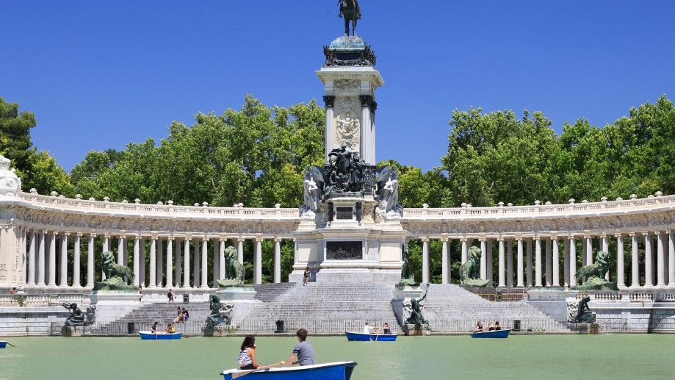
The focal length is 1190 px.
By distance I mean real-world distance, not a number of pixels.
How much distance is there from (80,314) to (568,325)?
77.8ft

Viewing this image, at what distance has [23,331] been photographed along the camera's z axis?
191ft

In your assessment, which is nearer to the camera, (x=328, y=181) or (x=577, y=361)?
(x=577, y=361)

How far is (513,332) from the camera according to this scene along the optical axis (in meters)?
56.5

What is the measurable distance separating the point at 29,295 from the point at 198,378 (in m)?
33.7

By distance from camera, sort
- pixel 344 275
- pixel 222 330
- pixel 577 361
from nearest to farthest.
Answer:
pixel 577 361 < pixel 222 330 < pixel 344 275

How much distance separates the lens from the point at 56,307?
198 feet

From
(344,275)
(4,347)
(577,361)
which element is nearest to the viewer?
(577,361)

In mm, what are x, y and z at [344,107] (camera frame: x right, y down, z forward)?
(436, -5388, 78182)

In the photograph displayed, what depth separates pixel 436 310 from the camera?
59.3m

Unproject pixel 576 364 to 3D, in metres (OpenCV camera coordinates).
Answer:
(7.20, 5.26, 35.64)

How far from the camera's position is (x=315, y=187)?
76.1 meters

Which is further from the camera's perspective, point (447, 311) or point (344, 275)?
point (344, 275)

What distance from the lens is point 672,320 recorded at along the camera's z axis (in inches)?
2307

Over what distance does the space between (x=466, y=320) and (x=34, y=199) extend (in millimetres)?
33043

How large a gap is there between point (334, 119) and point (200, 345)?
3350 cm

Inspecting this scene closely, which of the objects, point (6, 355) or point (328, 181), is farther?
point (328, 181)

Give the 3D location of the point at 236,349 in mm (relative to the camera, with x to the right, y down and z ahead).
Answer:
(-3686, 5800, 43514)

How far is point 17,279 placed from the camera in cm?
7426

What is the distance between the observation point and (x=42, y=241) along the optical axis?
260 feet

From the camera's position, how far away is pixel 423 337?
2095 inches

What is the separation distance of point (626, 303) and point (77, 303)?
29187 millimetres

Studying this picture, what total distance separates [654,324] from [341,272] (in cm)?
2006
